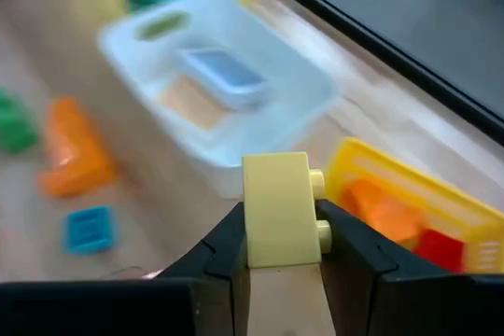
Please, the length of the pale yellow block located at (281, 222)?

3.2 cm.

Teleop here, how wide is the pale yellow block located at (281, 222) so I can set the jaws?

2.0 cm.

